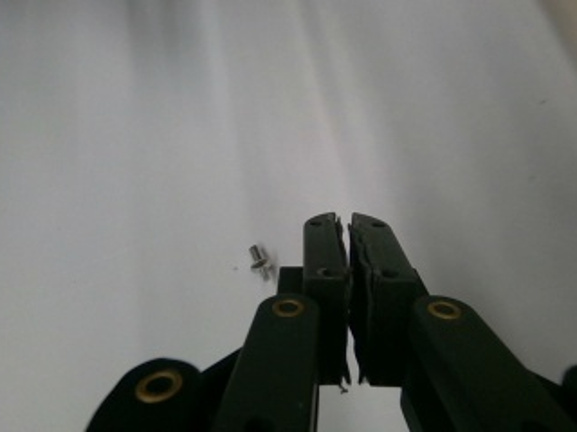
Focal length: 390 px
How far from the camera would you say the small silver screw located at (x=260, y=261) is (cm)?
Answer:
16.6
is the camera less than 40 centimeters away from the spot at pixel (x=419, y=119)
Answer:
Yes
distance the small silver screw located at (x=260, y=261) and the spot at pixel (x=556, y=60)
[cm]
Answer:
15.5
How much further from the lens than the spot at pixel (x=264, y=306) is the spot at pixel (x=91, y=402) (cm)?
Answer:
9.7
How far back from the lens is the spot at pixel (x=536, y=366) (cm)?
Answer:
13.3
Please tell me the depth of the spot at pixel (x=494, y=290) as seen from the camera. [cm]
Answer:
14.3
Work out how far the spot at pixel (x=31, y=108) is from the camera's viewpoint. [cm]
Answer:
23.1
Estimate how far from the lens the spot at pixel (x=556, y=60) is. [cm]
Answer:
16.4
